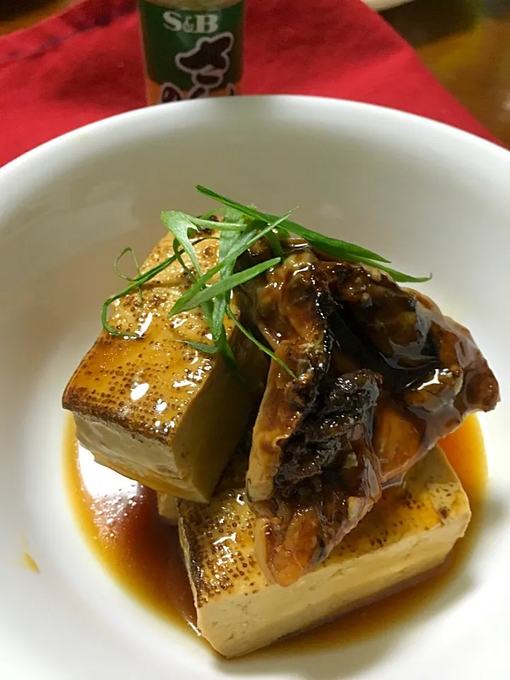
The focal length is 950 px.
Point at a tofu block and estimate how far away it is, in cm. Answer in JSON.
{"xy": [333, 581], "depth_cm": 21.6}
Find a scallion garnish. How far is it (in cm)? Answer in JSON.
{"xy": [229, 253], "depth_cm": 20.7}
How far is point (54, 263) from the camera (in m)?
0.253
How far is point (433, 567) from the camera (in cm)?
23.4
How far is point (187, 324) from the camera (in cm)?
21.5
